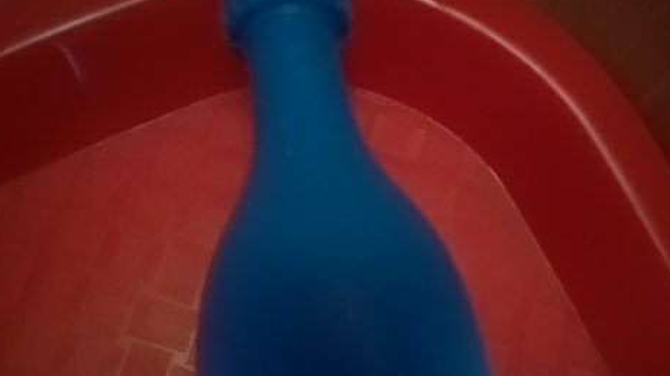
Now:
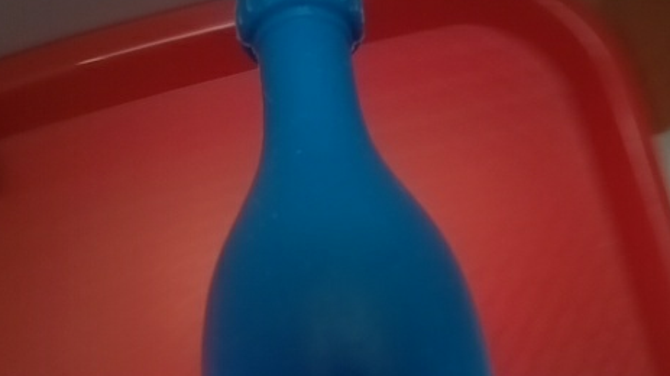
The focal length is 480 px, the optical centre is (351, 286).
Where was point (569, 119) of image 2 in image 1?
[524, 230]
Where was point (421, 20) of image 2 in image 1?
[128, 84]
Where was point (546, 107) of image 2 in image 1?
[468, 217]
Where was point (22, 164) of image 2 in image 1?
out of view
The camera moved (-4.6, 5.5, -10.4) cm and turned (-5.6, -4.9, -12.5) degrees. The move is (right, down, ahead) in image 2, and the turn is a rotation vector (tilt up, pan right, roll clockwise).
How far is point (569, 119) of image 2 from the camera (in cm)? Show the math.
Same point in image 1: (524, 230)
Lens distortion: small
Without the rotation = (524, 230) rotated by (5.6, 4.9, 12.5) degrees = (588, 225)
Disparity in y = 225 − 119 = 106 px
Pixels from centre = 225 − 286 = -61 px
Depth = (focal length × move down − pixels from centre × move ahead) ÷ disparity = (480 × 5.5 − (-61) × (-10.4)) ÷ 106 = (2640 − 634.4) ÷ 106 = 2005.6 ÷ 106 = 18.9 cm
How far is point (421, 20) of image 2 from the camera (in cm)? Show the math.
Same point in image 1: (128, 84)
Lens distortion: too large to triangulate
Depth by eye ≈ 17.3 cm
